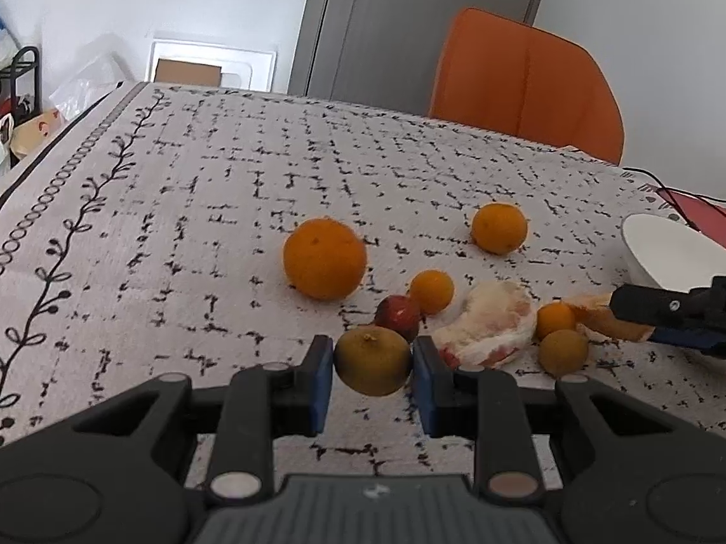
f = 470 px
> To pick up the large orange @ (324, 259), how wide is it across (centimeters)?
4.2 cm wide.
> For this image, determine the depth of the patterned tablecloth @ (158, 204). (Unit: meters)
Looks like 0.268 m.
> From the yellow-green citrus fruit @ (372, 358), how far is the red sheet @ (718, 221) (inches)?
Looks like 29.1 in.
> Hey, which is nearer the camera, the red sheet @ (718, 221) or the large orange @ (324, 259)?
The large orange, I think.
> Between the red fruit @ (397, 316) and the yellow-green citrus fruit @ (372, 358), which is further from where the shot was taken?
It's the red fruit.
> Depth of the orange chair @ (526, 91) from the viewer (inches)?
34.5 in.
